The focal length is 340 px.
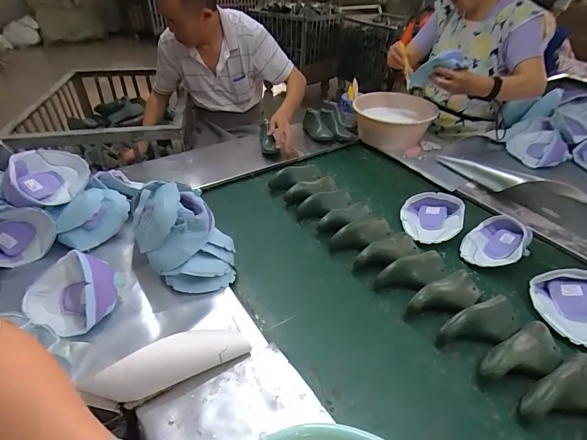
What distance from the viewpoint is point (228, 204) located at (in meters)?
1.02

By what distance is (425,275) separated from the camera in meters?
0.77

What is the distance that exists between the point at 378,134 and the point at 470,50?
491 millimetres

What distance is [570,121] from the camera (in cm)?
132.9

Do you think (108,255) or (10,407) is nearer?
(10,407)

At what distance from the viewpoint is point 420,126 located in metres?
1.27

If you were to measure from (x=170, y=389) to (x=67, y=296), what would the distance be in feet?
0.96

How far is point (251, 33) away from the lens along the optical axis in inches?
53.68

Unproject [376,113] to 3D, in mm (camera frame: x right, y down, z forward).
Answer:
(354, -455, 1460)

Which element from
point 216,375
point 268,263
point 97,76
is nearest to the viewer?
point 216,375

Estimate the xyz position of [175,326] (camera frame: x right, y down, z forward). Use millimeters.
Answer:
(-233, 211, 653)

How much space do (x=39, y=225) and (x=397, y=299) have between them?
0.82 m

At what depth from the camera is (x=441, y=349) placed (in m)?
0.66

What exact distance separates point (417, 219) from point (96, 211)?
84.6cm

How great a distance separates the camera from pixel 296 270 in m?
0.81

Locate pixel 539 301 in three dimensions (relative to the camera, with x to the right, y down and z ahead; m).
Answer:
(0.533, 0.177, 0.747)

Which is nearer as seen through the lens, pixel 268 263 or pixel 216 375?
pixel 216 375

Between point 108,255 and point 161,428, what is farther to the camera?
point 108,255

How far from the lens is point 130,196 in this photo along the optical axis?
2.876ft

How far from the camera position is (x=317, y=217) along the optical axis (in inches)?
38.10

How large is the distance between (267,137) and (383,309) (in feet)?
2.36

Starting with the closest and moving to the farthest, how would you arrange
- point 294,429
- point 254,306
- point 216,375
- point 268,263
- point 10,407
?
point 10,407 < point 294,429 < point 216,375 < point 254,306 < point 268,263

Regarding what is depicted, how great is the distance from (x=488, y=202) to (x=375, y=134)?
46.7 centimetres
